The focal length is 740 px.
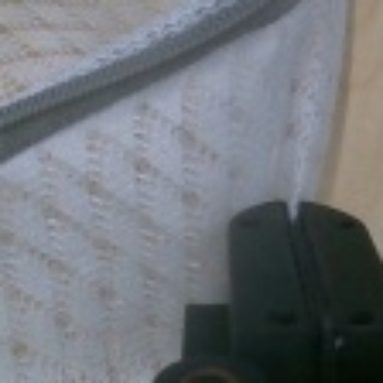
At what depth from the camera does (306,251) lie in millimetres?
93

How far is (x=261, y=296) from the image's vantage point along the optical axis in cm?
8.4

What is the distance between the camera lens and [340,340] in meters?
0.074

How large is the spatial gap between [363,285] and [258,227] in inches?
0.83

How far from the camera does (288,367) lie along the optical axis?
0.077 meters

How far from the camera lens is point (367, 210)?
0.404 ft

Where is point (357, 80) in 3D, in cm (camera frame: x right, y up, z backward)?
(2.9, 2.0, -13.1)

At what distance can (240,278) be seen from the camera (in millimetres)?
88

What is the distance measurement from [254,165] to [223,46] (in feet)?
0.074

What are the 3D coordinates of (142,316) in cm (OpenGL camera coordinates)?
(-0.7, -1.8, -10.8)

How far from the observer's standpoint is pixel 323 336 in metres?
0.077

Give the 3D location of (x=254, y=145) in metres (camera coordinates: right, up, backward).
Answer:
(0.010, 0.007, -0.118)

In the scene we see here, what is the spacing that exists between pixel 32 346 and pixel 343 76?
67 millimetres

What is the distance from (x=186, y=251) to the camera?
11.1 cm

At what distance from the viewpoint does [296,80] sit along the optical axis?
12.3 centimetres
